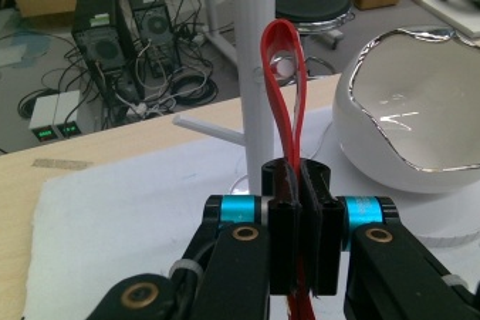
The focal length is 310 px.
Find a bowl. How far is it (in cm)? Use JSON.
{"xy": [431, 107], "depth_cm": 28.0}
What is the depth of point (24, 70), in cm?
182.5
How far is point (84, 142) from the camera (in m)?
0.363
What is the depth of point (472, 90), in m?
0.253
